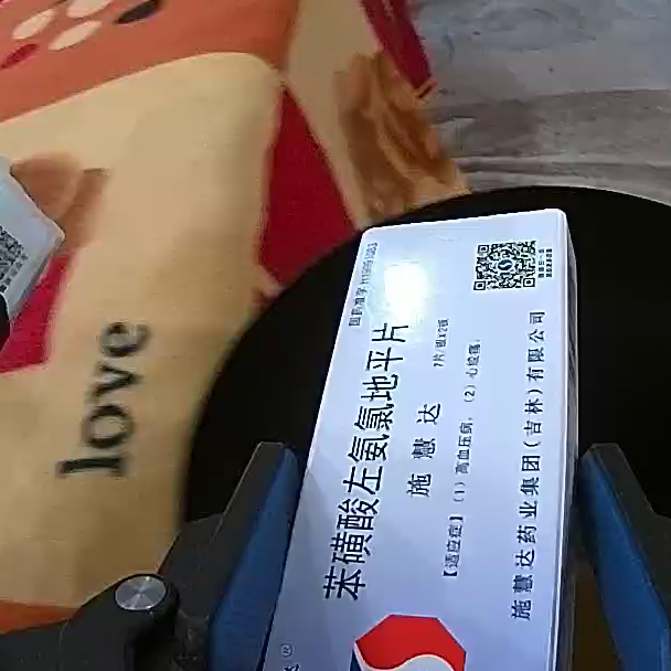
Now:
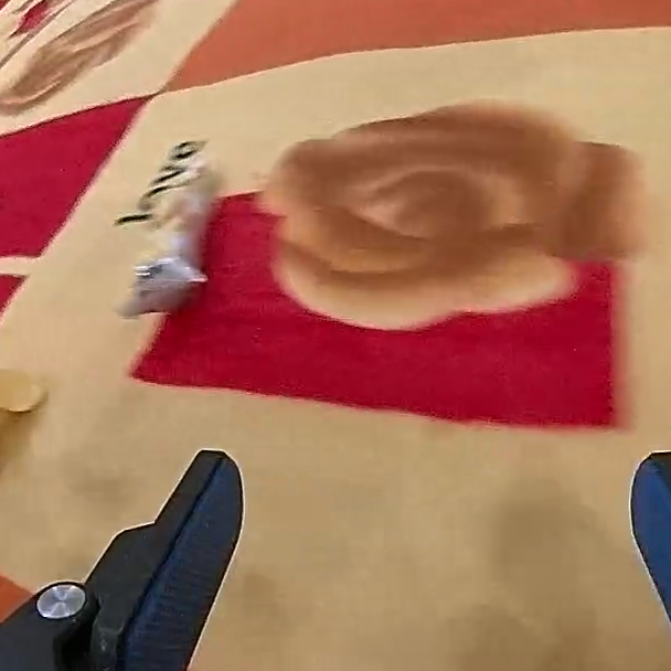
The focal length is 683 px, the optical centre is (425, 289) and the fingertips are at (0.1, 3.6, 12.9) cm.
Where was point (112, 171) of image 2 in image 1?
out of view
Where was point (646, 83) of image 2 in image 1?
[143, 112]
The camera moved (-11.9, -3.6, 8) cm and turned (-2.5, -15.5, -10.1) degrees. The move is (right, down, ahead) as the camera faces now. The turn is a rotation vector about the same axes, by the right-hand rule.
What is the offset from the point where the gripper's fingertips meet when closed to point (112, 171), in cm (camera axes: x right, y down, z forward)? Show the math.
Match in image 1: out of view, so can't triangulate
Depth ~ 31.8 cm
Right of the camera ~ -16.0 cm
Down from the camera ~ -6.0 cm
From the fingertips = (right, down, depth) - fingertips = (-16.0, -6.0, 31.8) - (0.1, 3.6, 12.9) = (-16.1, -9.6, 18.9) cm
Between the fingers? no
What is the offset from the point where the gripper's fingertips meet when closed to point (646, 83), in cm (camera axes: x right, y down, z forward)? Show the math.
Match in image 1: (143, 112)
Lens distortion: too large to triangulate
Depth ~ 24.3 cm
Right of the camera ~ 8.4 cm
Down from the camera ~ -7.9 cm
From the fingertips = (right, down, depth) - fingertips = (8.4, -7.9, 24.3) - (0.1, 3.6, 12.9) = (8.3, -11.5, 11.4) cm
Between the fingers? no
